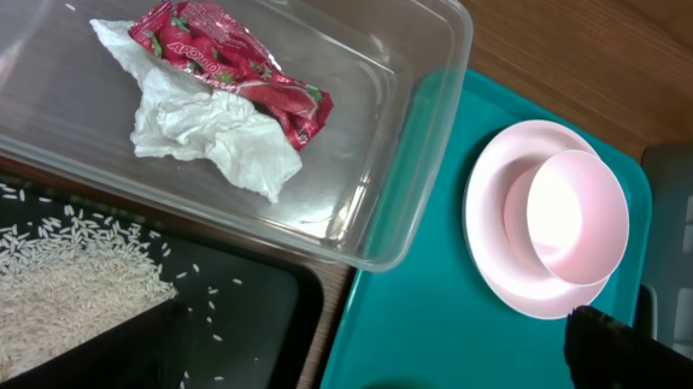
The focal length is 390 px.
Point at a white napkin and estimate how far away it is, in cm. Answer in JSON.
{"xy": [199, 122], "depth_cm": 25.6}
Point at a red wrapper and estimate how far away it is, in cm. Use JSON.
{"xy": [188, 31], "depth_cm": 25.2}
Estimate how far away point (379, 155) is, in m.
0.34
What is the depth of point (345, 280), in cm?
31.8
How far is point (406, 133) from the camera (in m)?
0.32
